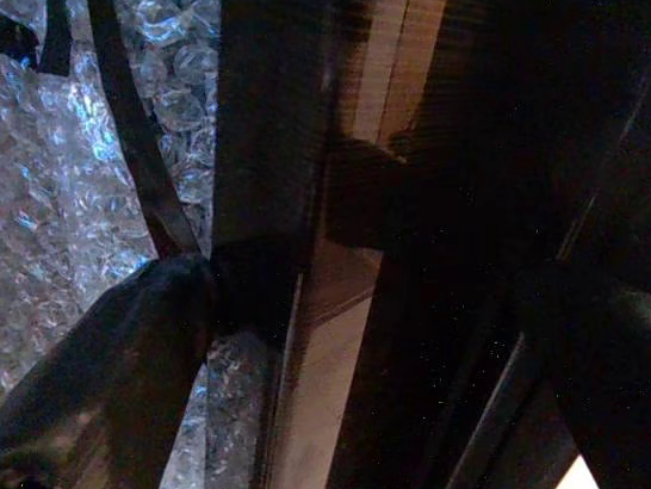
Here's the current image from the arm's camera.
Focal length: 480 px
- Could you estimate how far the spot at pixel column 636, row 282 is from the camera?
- 84 mm
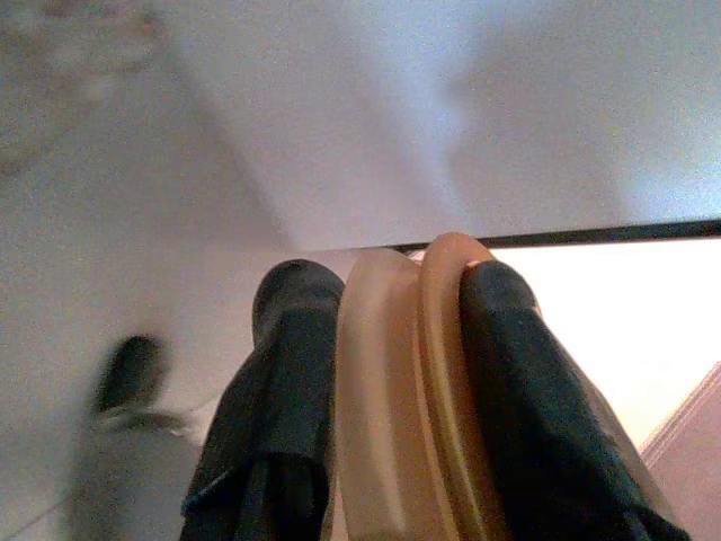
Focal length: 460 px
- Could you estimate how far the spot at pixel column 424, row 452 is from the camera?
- 64 mm
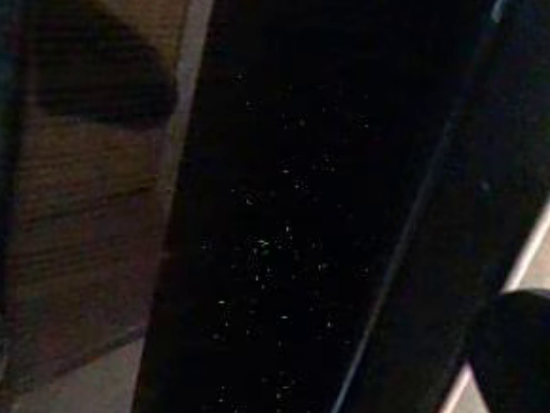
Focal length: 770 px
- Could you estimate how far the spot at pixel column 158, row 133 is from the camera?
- 100 mm
